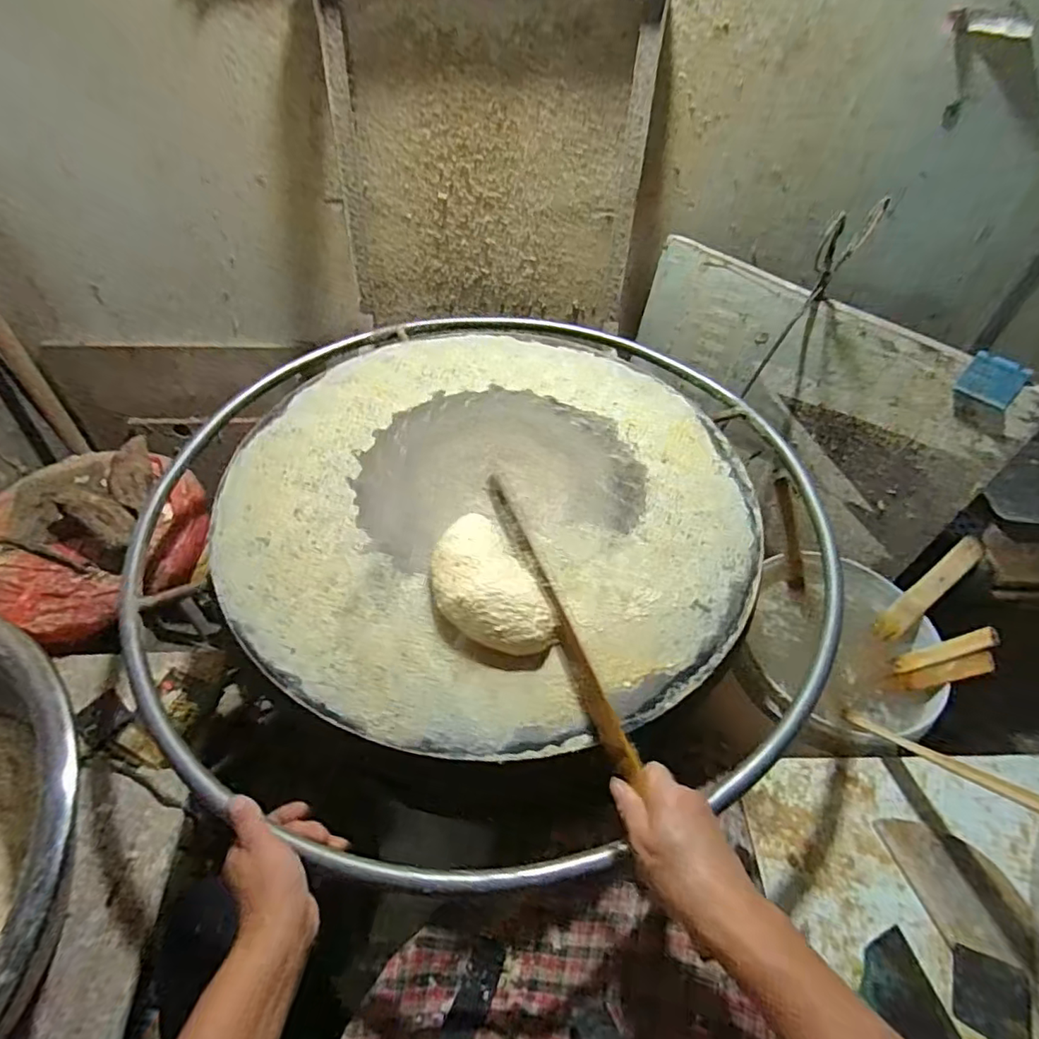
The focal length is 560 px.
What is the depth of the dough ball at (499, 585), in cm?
56.9
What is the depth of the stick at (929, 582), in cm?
79.7
